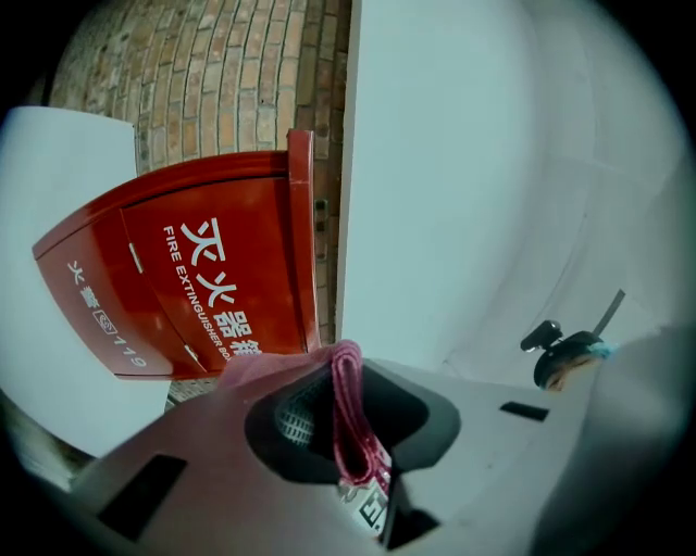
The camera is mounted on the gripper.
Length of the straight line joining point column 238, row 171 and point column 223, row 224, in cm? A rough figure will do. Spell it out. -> Five centimetres.
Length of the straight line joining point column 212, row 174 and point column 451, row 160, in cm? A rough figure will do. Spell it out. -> Seventy centimetres.
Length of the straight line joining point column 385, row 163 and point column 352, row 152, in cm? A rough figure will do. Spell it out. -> Ten centimetres.
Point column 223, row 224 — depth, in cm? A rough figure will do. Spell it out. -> Fourteen centimetres.
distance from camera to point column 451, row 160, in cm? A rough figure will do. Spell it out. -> Forty-six centimetres.
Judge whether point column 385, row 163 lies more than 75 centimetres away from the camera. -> No.
